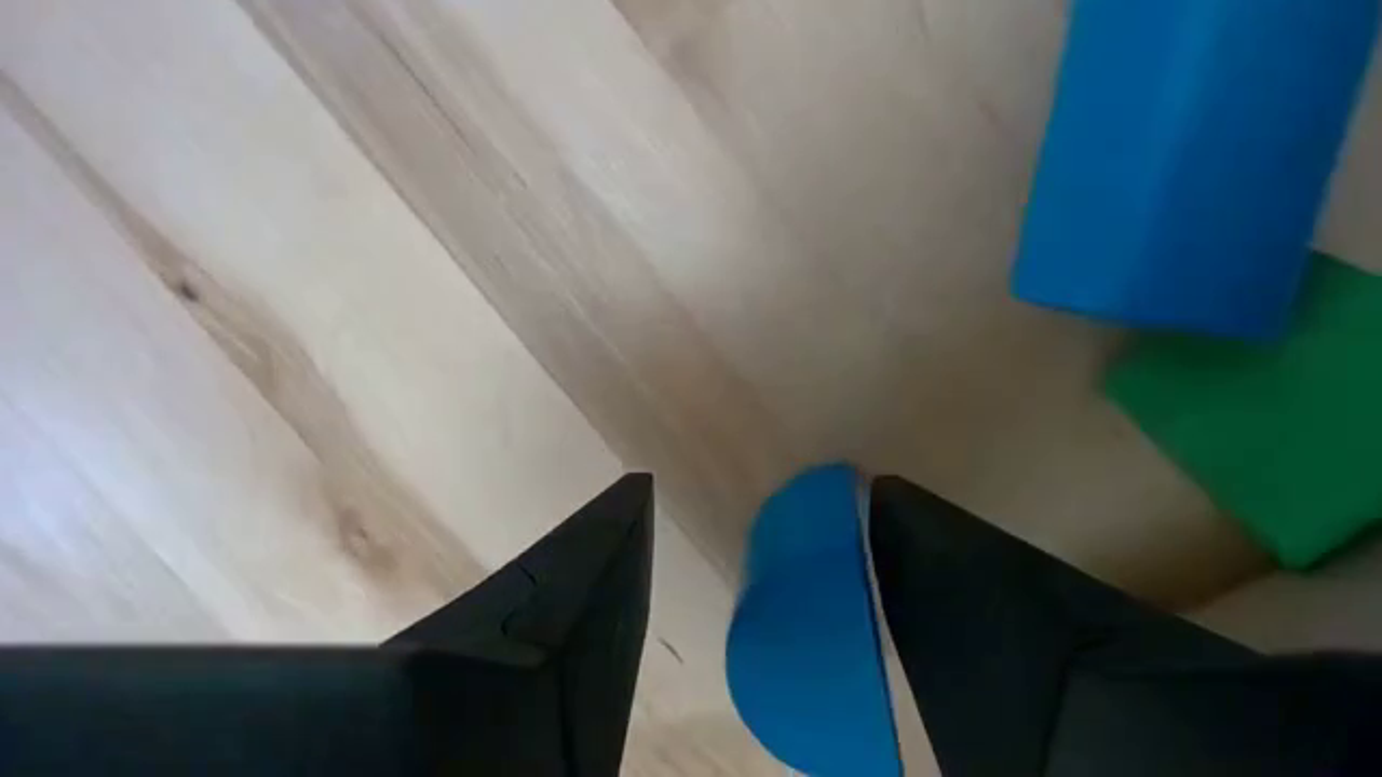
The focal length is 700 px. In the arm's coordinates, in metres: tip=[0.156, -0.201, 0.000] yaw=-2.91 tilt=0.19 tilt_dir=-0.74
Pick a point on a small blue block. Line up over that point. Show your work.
Small blue block: at (808, 624)
Going straight down, the gripper lands at: (761, 516)
Error right in the picture ~ 0.007 m
Error up in the picture ~ -0.010 m
Picture right, in the arm's axes = (cos(yaw), sin(yaw)) = (cos(-2.91), sin(-2.91)) = (-0.973, -0.230)
Picture up, in the arm's axes = (-sin(yaw), cos(yaw)) = (0.230, -0.973)
Move = error right * picture right + error up * picture up = 0.007 * (-0.973, -0.230) + (-0.010) * (0.230, -0.973) = (-0.009, 0.008) m
Target = tip + move = (0.156, -0.201) + (-0.009, 0.008) = (0.147, -0.193) m
Distance to move = sqrt((-0.009)**2 + 0.008**2) = 0.012 m
Already lined up (within 0.02 m)? 0.012 < 0.02, so yes
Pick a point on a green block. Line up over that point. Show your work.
Green block: at (1277, 434)
Going straight down, the gripper lands at: (761, 516)
Error right in the picture ~ 0.067 m
Error up in the picture ~ 0.017 m
Picture right, in the arm's axes = (cos(yaw), sin(yaw)) = (cos(-2.91), sin(-2.91)) = (-0.973, -0.230)
Picture up, in the arm's axes = (-sin(yaw), cos(yaw)) = (0.230, -0.973)
Move = error right * picture right + error up * picture up = 0.067 * (-0.973, -0.230) + 0.017 * (0.230, -0.973) = (-0.061, -0.032) m
Target = tip + move = (0.156, -0.201) + (-0.061, -0.032) = (0.095, -0.233) m
Distance to move = sqrt((-0.061)**2 + (-0.032)**2) = 0.069 m
Already lined up (within 0.02 m)? 0.069 >= 0.02, so no
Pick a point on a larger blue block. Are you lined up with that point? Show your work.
Larger blue block: at (1177, 152)
Going straight down, the gripper lands at: (761, 516)
Error right in the picture ~ 0.045 m
Error up in the picture ~ 0.051 m
Picture right, in the arm's axes = (cos(yaw), sin(yaw)) = (cos(-2.91), sin(-2.91)) = (-0.973, -0.230)
Picture up, in the arm's axes = (-sin(yaw), cos(yaw)) = (0.230, -0.973)
Move = error right * picture right + error up * picture up = 0.045 * (-0.973, -0.230) + 0.051 * (0.230, -0.973) = (-0.032, -0.060) m
Target = tip + move = (0.156, -0.201) + (-0.032, -0.060) = (0.124, -0.261) m
Distance to move = sqrt((-0.032)**2 + (-0.060)**2) = 0.068 m
Lined up (within 0.02 m)? 0.068 >= 0.02, so no
